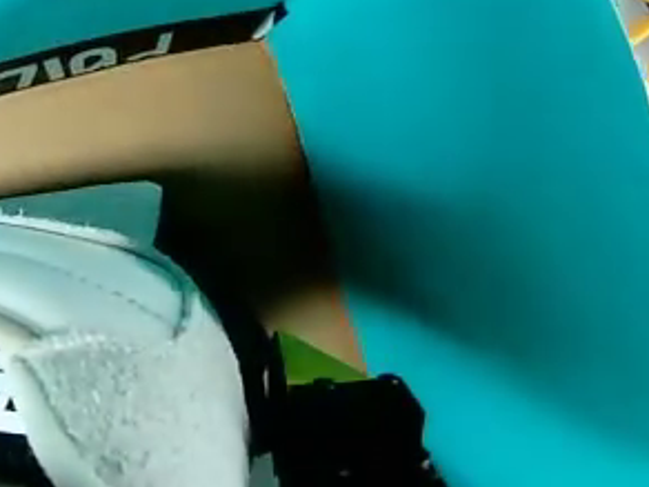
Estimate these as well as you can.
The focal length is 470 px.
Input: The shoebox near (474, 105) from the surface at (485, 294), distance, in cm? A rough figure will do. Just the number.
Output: 5
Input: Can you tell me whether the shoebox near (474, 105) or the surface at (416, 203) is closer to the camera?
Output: shoebox near (474, 105)
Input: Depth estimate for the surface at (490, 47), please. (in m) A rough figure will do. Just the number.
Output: 0.09
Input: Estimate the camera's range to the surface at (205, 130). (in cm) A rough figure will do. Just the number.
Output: 18
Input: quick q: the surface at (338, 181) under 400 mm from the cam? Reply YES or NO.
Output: YES
